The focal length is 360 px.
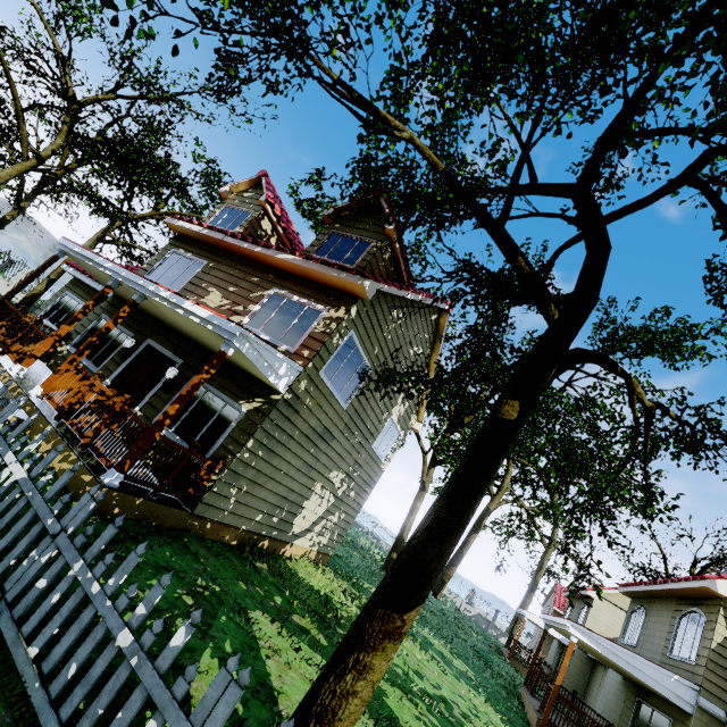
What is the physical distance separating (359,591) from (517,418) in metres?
11.5

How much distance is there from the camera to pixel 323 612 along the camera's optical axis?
25.8ft

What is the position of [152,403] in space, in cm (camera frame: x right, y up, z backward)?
(-499, -95, -860)

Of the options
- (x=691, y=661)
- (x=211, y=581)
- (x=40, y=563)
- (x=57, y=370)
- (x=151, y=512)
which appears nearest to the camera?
(x=40, y=563)

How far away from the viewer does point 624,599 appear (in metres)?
22.5

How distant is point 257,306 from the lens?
947cm

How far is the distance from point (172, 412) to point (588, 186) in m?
7.77

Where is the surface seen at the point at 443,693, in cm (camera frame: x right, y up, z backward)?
(184, -759, -836)

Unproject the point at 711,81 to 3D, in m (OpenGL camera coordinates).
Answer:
(5.08, 4.12, -5.30)

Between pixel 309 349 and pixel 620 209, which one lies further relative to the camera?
pixel 309 349

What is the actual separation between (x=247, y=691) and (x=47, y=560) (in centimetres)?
249

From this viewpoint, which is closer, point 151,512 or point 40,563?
point 40,563

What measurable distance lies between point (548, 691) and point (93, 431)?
15.2 meters

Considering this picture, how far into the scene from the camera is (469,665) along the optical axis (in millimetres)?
13703

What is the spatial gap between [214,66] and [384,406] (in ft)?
31.8

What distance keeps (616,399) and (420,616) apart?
55.7ft

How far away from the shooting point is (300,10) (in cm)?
464

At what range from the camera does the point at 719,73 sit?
5242 mm

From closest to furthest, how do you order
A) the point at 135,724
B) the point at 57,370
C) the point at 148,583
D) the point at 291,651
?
the point at 135,724, the point at 148,583, the point at 291,651, the point at 57,370

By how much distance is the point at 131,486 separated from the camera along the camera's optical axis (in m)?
5.98

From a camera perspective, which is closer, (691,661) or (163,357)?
(163,357)

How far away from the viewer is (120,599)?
103 inches

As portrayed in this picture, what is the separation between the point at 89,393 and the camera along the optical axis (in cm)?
669
